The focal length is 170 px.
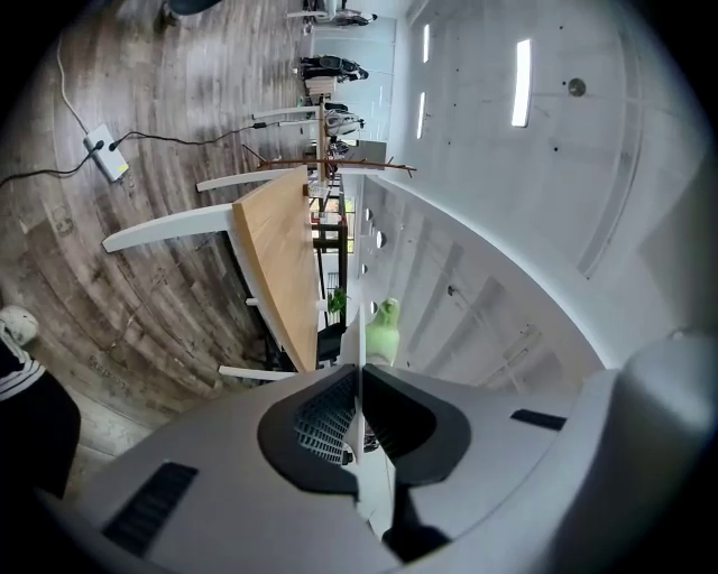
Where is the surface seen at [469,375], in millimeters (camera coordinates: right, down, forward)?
(2354, 1912, 2947)

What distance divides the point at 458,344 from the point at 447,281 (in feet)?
5.140

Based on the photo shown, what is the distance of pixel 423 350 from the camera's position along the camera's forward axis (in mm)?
5205

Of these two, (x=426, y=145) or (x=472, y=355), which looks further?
(x=426, y=145)

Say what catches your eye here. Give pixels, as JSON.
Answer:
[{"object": "green stem", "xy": [386, 331]}]

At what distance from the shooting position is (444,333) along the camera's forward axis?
13.450 ft

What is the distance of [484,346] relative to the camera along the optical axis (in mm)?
2662

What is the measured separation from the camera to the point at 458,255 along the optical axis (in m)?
3.558

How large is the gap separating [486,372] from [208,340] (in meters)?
3.929

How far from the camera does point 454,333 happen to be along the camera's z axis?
136.57 inches

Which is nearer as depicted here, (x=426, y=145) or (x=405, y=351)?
(x=426, y=145)

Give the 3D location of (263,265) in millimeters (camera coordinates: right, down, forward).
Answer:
(-227, -47, 376)

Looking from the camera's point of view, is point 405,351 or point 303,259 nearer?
point 303,259

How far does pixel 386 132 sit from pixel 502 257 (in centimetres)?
505.8

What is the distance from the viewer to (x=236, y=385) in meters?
1.094

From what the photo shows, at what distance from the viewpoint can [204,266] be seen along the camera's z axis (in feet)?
2.856

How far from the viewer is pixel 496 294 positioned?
2.472 m

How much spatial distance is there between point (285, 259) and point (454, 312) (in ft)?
13.553
